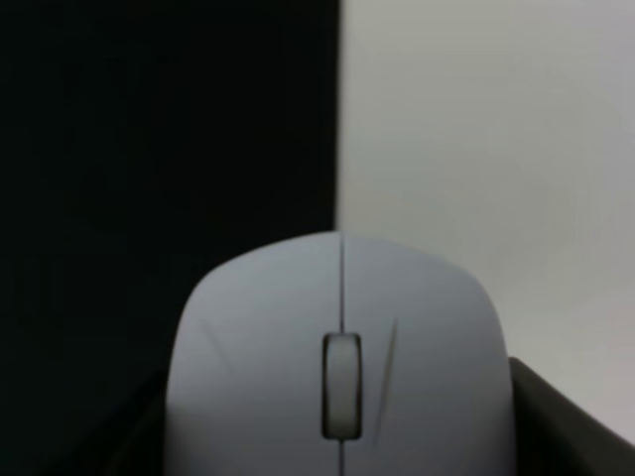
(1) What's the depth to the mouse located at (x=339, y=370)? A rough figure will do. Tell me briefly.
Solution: Close to 10 centimeters.
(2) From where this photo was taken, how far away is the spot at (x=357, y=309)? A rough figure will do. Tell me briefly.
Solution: Roughly 10 centimeters.
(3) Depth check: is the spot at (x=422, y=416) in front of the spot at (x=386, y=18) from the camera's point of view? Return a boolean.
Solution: True
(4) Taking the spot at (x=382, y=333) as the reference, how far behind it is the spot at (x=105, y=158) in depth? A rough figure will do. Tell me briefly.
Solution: Just about 11 centimeters.
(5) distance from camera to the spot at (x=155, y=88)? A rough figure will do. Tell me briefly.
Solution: It's 21 centimeters away.
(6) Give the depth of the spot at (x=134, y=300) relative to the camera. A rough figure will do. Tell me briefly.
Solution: 22 centimeters from the camera.
